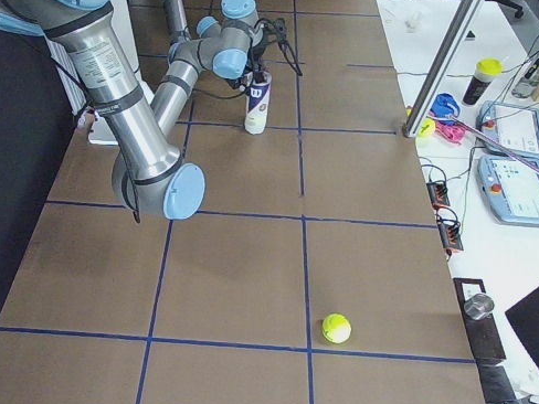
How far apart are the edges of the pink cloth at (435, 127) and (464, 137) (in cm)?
11.5
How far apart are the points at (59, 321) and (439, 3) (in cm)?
240.2
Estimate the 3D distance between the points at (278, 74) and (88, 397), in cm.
133.5
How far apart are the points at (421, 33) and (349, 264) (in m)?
1.50
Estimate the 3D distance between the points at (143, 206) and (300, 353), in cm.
52.2
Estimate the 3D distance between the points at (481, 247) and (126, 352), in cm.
112.5
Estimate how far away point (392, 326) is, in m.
1.04
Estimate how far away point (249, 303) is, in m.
1.08
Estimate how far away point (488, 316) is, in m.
1.09
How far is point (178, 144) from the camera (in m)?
1.42
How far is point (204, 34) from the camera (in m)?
1.37
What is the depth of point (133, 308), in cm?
106.8
